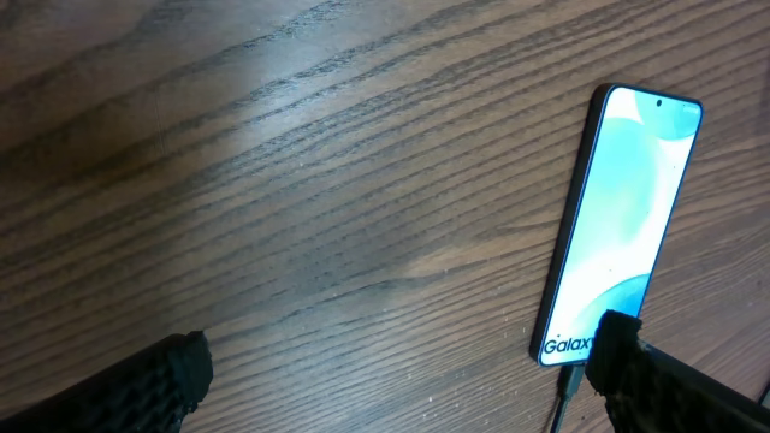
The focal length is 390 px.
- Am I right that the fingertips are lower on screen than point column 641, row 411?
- No
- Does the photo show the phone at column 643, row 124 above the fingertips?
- Yes
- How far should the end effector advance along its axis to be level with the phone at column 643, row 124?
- 5.1 inches
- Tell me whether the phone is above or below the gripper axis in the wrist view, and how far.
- Up: 1.1 inches
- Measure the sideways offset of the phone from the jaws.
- Right: 5.2 inches
